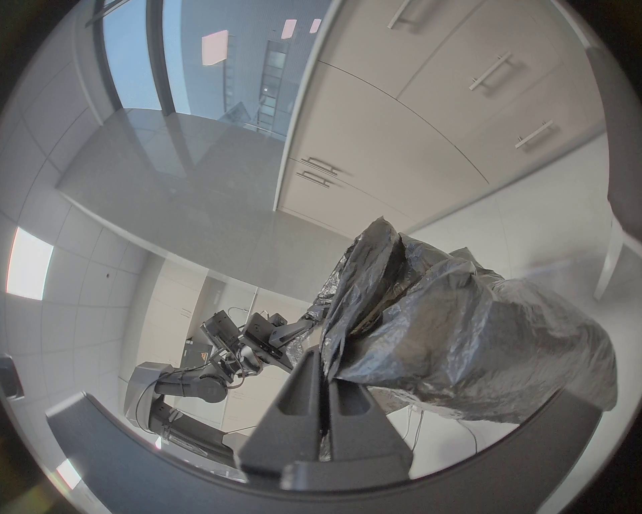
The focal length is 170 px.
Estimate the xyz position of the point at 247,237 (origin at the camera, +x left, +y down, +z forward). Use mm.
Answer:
(387, -105, 875)

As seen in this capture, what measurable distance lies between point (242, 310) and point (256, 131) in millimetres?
2162

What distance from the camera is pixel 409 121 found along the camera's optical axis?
356 mm

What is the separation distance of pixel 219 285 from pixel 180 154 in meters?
1.866

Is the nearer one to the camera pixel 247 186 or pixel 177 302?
pixel 247 186

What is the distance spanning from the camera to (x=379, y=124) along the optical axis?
1.300ft

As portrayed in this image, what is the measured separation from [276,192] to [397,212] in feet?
1.905

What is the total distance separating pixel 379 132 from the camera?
0.420 m

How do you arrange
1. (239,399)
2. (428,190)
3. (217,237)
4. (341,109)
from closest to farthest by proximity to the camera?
(341,109), (428,190), (217,237), (239,399)

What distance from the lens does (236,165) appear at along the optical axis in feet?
3.109

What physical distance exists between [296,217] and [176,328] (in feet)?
7.491

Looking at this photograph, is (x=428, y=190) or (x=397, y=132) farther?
(x=428, y=190)

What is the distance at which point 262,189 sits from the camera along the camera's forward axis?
3.159 feet

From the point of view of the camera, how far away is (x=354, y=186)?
0.659m

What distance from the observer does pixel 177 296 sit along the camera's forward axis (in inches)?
74.16

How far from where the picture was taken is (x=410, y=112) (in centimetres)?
33.4

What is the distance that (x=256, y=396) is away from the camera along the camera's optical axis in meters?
1.762

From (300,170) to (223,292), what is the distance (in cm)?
224.0

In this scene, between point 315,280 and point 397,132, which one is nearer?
point 397,132

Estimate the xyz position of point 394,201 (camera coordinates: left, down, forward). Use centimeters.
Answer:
(-30.8, -22.9, 66.9)

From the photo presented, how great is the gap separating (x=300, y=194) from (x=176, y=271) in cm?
226.6

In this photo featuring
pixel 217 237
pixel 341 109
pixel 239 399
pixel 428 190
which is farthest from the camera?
pixel 239 399

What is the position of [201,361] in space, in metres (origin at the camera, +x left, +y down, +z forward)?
(1.603, 1.408, 1.828)
